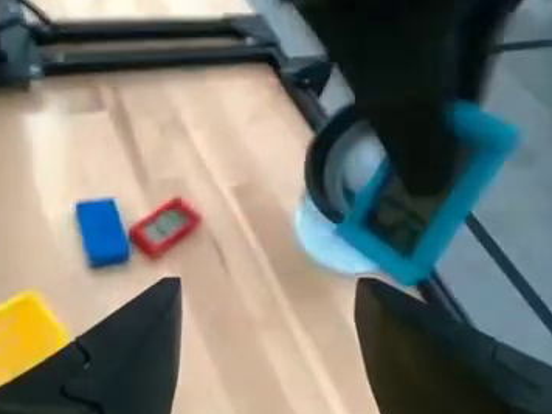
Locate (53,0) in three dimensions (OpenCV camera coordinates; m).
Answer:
(-0.284, -0.263, 0.619)

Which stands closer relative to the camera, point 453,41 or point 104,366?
point 104,366

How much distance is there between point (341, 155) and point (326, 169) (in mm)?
18

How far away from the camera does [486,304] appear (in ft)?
5.734

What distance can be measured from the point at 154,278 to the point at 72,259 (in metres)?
0.073

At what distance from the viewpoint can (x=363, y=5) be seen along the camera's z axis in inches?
5.90

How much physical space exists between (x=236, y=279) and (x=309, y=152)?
0.458 ft

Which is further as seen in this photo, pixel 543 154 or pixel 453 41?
pixel 543 154

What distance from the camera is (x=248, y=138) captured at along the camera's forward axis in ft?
1.944

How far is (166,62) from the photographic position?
0.614 meters

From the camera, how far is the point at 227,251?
48.6 centimetres

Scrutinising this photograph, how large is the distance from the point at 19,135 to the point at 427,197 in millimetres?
442

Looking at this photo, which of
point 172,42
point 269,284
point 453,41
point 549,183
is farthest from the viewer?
point 549,183

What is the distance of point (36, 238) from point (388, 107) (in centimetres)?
36.6

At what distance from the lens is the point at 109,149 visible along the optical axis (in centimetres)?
51.1

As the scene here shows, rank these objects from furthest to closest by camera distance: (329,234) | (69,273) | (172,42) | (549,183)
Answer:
(549,183) → (172,42) → (329,234) → (69,273)

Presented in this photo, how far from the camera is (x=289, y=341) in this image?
451mm

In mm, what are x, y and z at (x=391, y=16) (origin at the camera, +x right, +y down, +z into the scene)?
(33, -54, 147)

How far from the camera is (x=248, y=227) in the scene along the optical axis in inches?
20.25

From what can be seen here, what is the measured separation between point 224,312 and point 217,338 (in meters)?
0.026

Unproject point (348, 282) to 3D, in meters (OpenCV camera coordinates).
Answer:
(0.072, 0.077, 0.515)

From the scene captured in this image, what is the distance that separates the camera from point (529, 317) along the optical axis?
178.2 centimetres

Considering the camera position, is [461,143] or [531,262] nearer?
[461,143]
